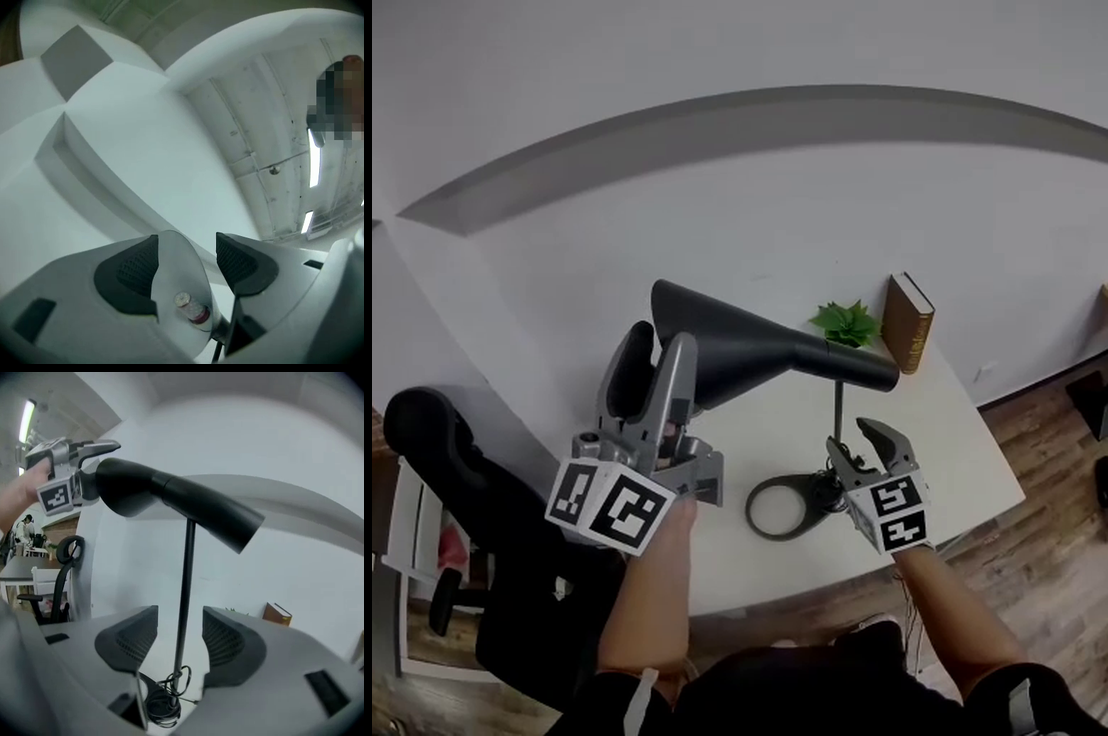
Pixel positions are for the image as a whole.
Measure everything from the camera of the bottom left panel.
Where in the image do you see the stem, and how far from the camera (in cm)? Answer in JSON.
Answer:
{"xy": [186, 586], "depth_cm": 12.1}

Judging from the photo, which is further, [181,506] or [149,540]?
[149,540]

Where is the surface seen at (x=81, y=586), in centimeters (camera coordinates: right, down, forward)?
(-65.2, 21.4, 52.2)

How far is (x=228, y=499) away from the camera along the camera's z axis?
0.316 feet

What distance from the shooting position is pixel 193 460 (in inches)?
15.13

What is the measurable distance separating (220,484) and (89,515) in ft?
2.614

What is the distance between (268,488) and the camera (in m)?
0.349

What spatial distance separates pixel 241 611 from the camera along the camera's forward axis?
0.439m

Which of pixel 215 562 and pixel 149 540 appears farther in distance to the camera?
pixel 149 540

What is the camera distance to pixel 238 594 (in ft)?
1.490

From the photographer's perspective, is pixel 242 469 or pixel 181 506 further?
pixel 242 469

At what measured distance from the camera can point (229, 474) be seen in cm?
34.7

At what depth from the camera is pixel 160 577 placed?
572 millimetres

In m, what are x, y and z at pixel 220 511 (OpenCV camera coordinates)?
(0.036, -0.040, 0.095)

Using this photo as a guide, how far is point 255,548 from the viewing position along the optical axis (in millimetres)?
447

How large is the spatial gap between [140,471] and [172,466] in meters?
0.395

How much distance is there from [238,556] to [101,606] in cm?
85.2

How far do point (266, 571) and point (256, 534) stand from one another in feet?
0.582

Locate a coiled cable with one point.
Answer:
(161, 702)
